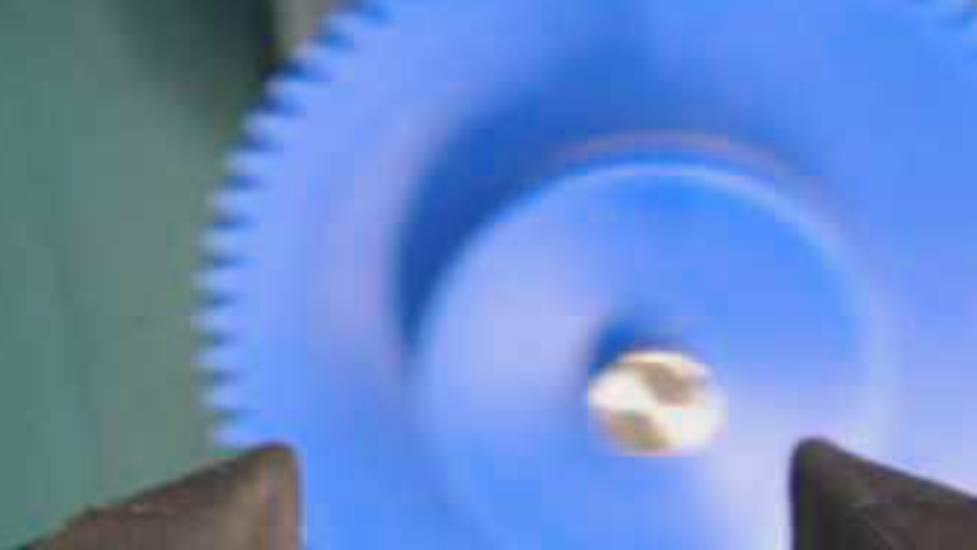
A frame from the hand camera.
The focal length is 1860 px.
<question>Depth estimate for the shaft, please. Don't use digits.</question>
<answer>Twenty centimetres</answer>
